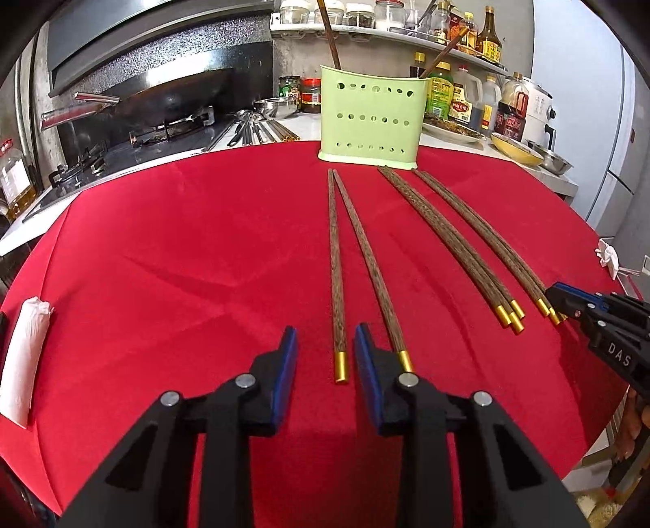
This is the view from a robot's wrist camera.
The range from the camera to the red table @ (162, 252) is 18 centimetres.
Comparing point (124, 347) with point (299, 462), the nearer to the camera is point (299, 462).
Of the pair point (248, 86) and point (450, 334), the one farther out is point (248, 86).
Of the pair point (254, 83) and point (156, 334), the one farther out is point (254, 83).
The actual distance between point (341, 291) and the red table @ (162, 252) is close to 16 centimetres.
